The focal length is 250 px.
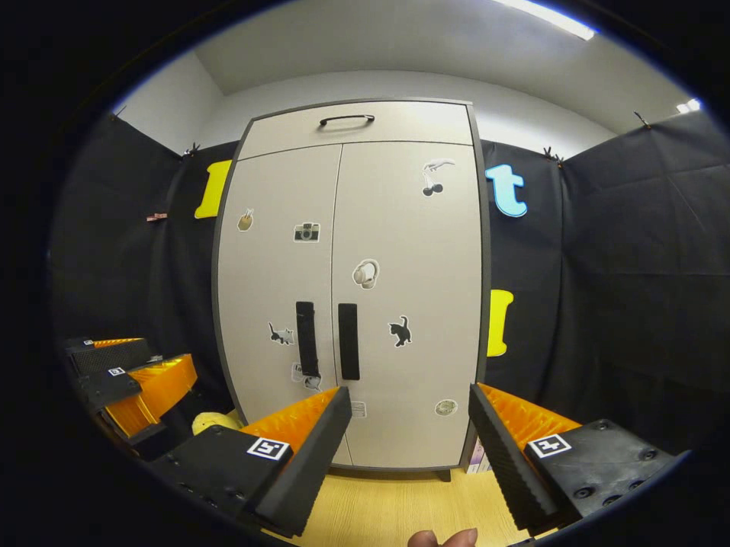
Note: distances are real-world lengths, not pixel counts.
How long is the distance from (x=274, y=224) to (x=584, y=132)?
1980mm

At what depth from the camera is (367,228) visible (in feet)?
1.309

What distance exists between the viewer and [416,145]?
0.394 metres

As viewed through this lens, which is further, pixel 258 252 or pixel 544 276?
pixel 544 276

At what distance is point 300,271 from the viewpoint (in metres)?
0.414

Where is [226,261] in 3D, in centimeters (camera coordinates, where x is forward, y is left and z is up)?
(44.7, 28.8, 2.9)

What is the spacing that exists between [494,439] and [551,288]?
0.985 m

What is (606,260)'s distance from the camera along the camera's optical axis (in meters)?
0.491

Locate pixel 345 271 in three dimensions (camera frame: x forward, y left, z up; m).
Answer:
(0.402, 0.033, 0.004)

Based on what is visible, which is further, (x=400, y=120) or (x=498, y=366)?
(x=498, y=366)

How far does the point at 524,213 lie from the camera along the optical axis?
919 millimetres

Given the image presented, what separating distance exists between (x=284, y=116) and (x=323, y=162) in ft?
0.753

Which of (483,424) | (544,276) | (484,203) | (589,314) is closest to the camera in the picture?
(483,424)

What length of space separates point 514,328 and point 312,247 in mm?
964

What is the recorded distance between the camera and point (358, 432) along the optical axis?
0.403m

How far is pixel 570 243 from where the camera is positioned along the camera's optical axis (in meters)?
0.681

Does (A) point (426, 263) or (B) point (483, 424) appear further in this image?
(A) point (426, 263)

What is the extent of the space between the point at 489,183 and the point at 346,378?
3.487ft

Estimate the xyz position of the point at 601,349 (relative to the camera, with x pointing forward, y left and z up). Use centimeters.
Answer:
(46.2, -73.6, -27.9)

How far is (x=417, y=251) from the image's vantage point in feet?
1.263

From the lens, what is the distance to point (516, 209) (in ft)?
3.032

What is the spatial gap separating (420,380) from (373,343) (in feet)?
0.375

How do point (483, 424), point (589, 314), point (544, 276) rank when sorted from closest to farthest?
point (483, 424) → point (589, 314) → point (544, 276)
